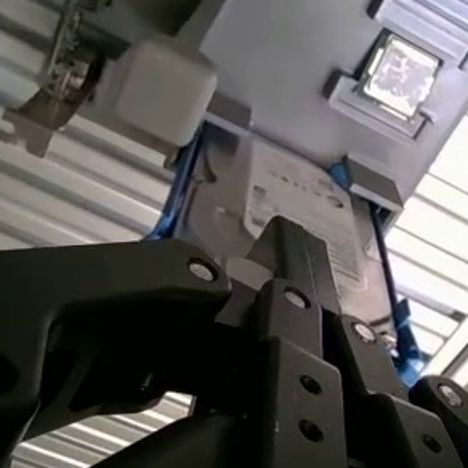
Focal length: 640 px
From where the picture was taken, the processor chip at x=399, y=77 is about 330 mm away.
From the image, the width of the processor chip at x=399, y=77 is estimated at 36 mm.
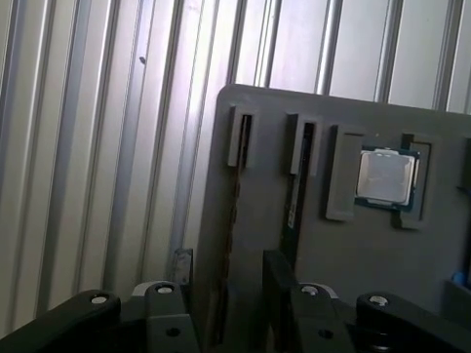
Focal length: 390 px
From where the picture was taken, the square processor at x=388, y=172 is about 232 mm away.
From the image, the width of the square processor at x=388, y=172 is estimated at 33 mm.
